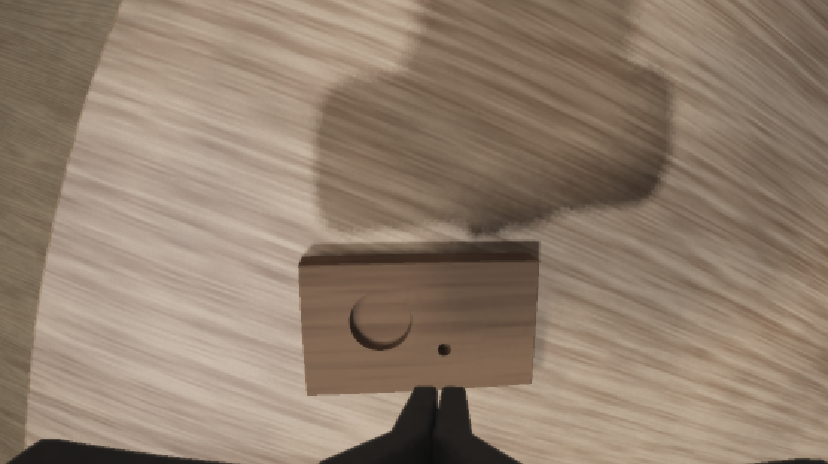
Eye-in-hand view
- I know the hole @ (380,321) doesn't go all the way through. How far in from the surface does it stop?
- 0.2 inches
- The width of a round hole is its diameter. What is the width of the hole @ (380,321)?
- 0.9 inches
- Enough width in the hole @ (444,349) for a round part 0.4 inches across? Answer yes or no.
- No
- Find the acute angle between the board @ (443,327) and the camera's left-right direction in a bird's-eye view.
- 0°
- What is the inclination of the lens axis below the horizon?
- 79°
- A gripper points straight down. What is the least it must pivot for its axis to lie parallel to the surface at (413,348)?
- 90°
